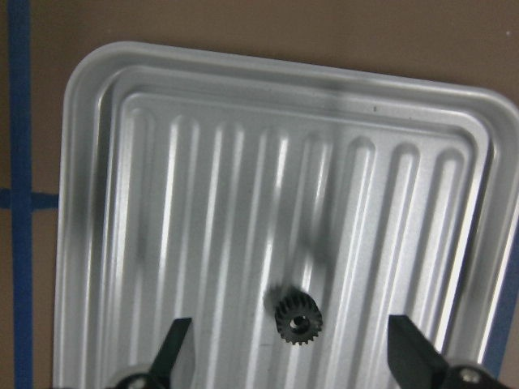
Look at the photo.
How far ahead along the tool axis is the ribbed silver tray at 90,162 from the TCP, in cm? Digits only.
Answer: 1.8
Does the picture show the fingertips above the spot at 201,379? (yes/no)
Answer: Yes.
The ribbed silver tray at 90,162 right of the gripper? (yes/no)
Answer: No.
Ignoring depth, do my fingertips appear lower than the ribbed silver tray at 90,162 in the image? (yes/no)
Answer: Yes.
